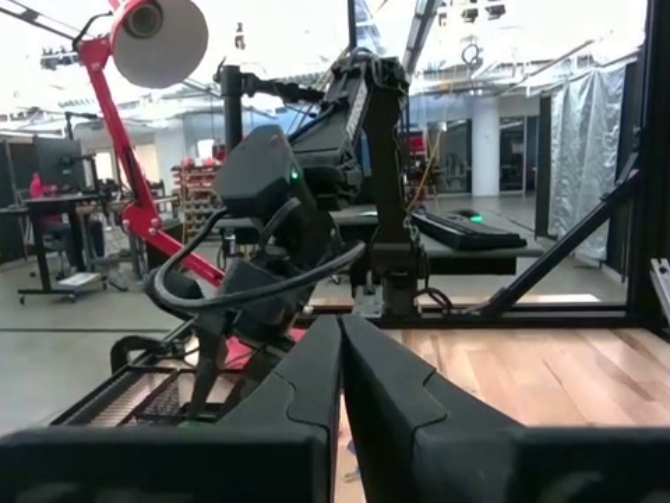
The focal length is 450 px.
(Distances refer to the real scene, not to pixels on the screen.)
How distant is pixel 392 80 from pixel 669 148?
15.71 inches

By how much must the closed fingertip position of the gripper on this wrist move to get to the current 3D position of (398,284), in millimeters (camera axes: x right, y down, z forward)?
(103, 35, 654)

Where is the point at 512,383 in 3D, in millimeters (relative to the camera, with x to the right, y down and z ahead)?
(218, 163, 573)

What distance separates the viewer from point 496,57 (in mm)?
4259

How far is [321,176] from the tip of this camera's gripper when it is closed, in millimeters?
286

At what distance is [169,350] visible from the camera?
66.2 centimetres

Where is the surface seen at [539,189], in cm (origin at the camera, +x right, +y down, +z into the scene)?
(182.2, -55.6, 419.9)

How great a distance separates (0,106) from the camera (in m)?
4.17

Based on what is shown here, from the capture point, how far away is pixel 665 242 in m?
0.69

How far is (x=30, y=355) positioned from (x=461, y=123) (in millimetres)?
3813

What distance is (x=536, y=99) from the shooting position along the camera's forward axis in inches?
167.23

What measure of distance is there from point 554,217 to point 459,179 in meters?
0.87

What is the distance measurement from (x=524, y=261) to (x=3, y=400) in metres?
2.18

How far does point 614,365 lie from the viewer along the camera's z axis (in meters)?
0.61

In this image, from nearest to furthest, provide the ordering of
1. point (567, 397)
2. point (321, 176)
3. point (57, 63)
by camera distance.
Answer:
1. point (321, 176)
2. point (567, 397)
3. point (57, 63)

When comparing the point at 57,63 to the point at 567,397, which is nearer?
the point at 567,397

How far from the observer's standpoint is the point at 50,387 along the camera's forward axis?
1.98 meters

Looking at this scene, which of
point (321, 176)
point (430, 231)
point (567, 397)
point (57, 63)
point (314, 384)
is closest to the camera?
point (314, 384)

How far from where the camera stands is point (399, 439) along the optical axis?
0.06m

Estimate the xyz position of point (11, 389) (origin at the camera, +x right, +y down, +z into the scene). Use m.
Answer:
(-1.513, 0.645, 1.977)

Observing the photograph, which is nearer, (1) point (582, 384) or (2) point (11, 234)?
(1) point (582, 384)

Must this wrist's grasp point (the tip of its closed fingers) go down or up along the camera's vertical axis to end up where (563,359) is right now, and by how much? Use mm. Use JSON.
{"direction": "down", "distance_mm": 125}

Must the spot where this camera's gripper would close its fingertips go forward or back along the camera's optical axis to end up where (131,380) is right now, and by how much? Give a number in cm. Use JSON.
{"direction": "forward", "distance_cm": 43.7}

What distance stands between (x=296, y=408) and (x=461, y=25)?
4724mm

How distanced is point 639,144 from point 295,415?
2.525 feet

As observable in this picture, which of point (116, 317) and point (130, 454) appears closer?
point (130, 454)

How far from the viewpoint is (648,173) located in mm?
673
